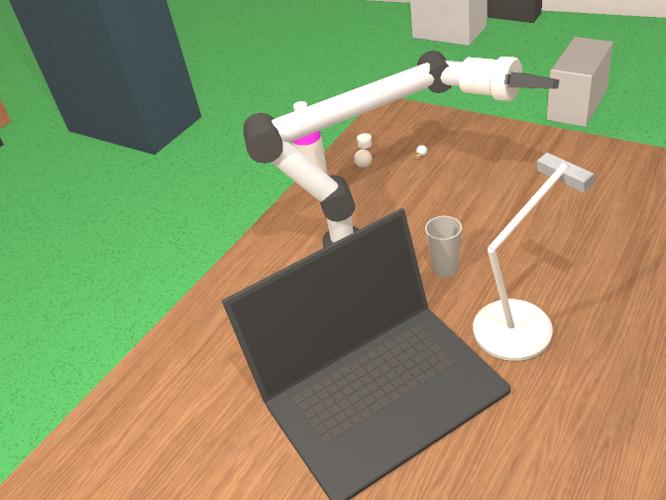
depth of the cup at column 444, row 248
I need it in metres. Reply in plain English.
Answer:
The cup at column 444, row 248 sits 1.31 m from the camera.
quick q: the ball at column 363, row 158 under 3 m from the cam? (yes/no)
Answer:
Yes.
How far does the laptop at column 358, row 358 lie from the point of view of this shot, in metres? Reply in plain English.
Answer:
Relative to the camera, the laptop at column 358, row 358 sits at a depth of 1.24 m.
Can you tell if the point at column 641, row 228 is closer to the camera than the point at column 339, row 447? (yes/no)
Answer:
No.
Report the depth value at the point at column 355, row 392. I need it in metres. Reply in plain English.
Answer:
The camera depth at the point at column 355, row 392 is 1.18 m.
Based on this photo, what's the distance between the ball at column 363, row 158 and the laptop at column 358, row 358, in metres? Reply in plain English.
Answer:
The estimated distance from the laptop at column 358, row 358 to the ball at column 363, row 158 is 0.58 m.
When you look at this photo, can you tell me which of the two, the point at column 478, row 132 or the point at column 349, row 495, is positioned farther away from the camera that took it? Reply in plain English.
Answer:
Given the point at column 478, row 132 and the point at column 349, row 495, the farther one from the lens is the point at column 478, row 132.
